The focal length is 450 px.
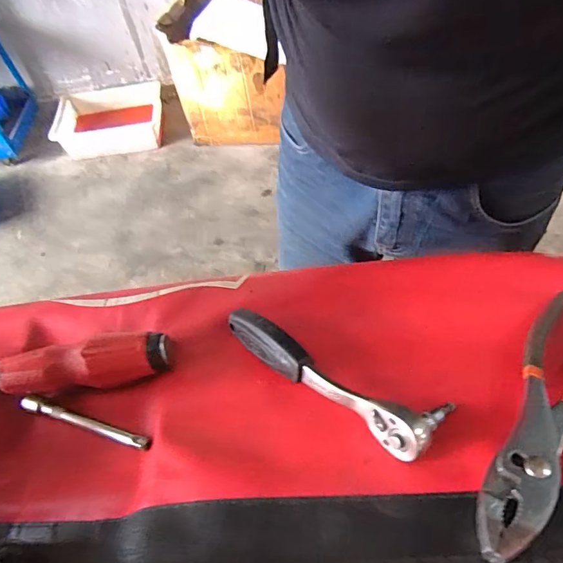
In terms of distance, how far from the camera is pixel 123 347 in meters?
0.300

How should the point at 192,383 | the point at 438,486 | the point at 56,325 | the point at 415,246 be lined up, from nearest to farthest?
the point at 438,486 < the point at 192,383 < the point at 56,325 < the point at 415,246

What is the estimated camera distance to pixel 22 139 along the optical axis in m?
2.226

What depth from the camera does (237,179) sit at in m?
1.867

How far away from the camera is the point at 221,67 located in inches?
69.26

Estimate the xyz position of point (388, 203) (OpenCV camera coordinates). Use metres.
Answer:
(0.117, -0.083, 0.492)

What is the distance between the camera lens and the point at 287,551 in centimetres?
20.5

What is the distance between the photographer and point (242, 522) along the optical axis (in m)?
0.219

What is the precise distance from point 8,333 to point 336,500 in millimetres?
273

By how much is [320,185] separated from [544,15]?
33.6 centimetres

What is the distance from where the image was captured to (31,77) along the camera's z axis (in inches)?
91.10

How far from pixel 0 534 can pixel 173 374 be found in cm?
12.4

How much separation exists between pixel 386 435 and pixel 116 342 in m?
0.180

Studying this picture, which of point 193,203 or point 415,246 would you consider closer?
point 415,246

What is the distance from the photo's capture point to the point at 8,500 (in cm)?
26.4

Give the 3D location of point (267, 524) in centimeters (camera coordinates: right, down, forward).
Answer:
(-0.7, 12.0, 21.6)

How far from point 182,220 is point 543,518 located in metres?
1.708

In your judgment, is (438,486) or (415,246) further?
(415,246)

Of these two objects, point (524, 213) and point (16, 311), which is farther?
point (524, 213)

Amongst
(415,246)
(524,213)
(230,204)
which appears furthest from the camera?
(230,204)

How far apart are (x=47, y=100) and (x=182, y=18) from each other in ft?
2.792

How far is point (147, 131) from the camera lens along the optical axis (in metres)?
2.152

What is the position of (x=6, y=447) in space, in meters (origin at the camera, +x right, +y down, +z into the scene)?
(-0.169, 0.104, 0.292)
